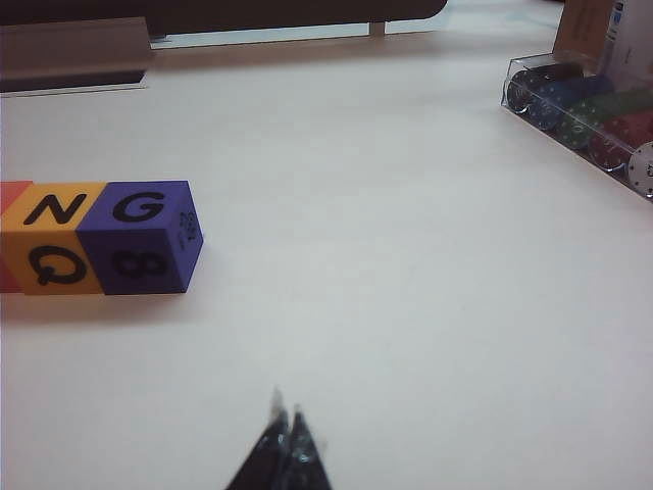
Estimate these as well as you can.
Input: Find the depth of point (519, 295).
Output: I'd estimate 28.6cm.
Input: How far back from the lens is point (421, 388)?
Output: 23.7cm or so.
Input: How far from the camera would you say point (33, 374) is?
Output: About 24.9cm from the camera.
Input: From the camera's point of view, which is nearer: point (2, 403) or point (515, 23)?
Output: Point (2, 403) is closer.
Input: How far off is point (318, 321) from whoever took this picture?
Output: About 27.3cm.
